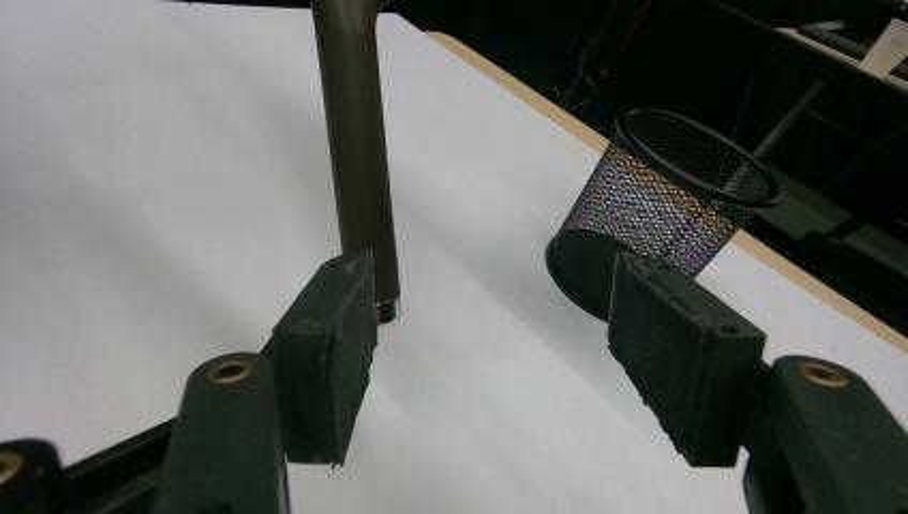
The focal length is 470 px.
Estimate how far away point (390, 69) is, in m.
0.442
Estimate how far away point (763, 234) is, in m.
1.624
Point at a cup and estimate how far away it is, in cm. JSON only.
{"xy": [675, 189], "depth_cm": 21.6}
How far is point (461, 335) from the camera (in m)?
0.231
